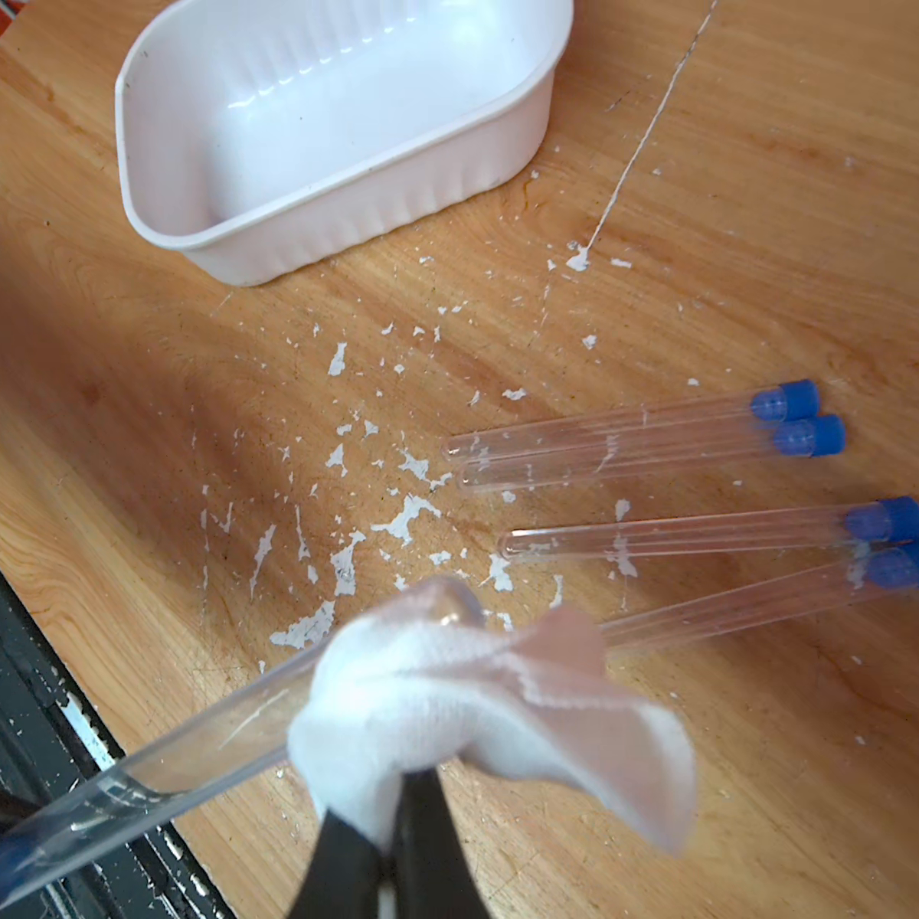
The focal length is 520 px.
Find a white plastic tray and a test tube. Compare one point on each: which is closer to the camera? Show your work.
White plastic tray: pixel (314, 119), depth ~ 34.4 cm
Test tube: pixel (886, 521), depth ~ 20.4 cm
Compare the depths: 20.4 < 34.4
Answer: test tube
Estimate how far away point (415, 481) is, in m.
0.27
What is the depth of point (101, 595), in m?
0.31
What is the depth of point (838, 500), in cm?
21.9
